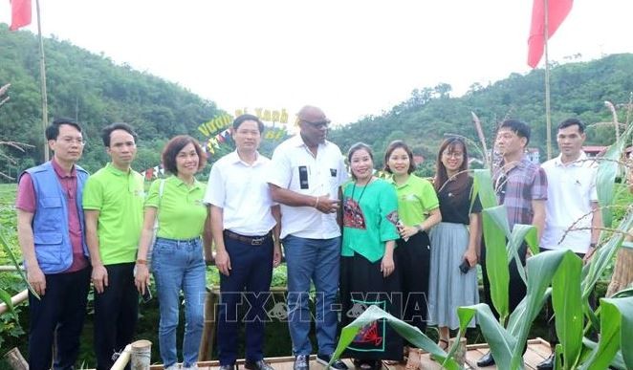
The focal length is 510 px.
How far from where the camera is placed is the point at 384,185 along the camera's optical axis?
2539mm

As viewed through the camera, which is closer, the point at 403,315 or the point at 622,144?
the point at 622,144

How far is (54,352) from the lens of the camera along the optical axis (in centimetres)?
244

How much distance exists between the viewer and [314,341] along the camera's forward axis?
3170 millimetres

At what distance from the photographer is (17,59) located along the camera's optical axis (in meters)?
21.6

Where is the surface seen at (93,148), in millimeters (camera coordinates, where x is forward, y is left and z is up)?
(14219, 6214, 1011)

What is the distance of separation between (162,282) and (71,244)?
1.42ft

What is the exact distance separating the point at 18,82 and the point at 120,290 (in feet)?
63.2

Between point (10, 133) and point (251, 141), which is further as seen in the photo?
point (10, 133)

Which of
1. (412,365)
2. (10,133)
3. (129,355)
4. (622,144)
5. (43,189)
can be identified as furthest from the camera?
(10,133)

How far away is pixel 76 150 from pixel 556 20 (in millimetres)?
3931

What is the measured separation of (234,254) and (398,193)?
915 mm

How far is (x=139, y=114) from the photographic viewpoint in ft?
74.2

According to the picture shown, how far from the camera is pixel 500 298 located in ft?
3.52

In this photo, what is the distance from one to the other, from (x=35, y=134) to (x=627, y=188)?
1559 cm

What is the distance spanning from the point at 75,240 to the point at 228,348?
2.91ft

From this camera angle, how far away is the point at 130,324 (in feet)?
8.07

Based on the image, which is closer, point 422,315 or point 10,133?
point 422,315

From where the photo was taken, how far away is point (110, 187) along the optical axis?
234 cm

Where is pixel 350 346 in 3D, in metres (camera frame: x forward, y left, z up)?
(2.60, -0.17, -0.82)

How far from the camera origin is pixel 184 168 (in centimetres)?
246

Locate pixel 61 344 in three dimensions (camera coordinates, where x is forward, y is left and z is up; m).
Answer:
(2.38, 1.19, -0.74)

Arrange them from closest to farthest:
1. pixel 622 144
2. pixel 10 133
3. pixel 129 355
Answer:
pixel 622 144 → pixel 129 355 → pixel 10 133
